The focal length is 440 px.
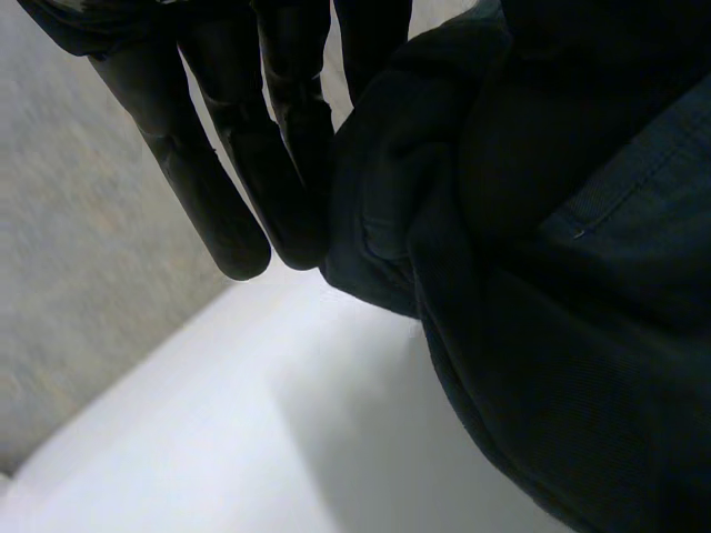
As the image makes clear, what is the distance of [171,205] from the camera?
47.3 centimetres

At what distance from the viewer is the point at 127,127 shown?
0.431m
